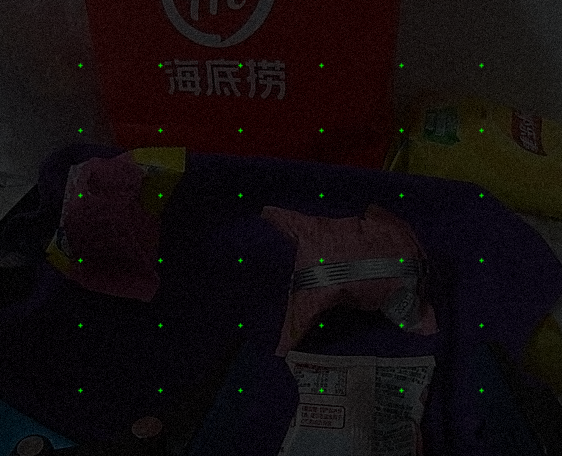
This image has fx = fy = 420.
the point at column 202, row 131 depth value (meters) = 0.304
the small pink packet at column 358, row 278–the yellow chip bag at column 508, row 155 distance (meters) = 0.172
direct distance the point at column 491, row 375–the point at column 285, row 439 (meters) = 0.097
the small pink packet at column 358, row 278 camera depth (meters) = 0.180
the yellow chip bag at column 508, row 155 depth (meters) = 0.267
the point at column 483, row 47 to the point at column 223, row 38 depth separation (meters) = 0.065
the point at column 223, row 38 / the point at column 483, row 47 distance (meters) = 0.226
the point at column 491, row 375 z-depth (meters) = 0.088
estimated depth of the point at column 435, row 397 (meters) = 0.161
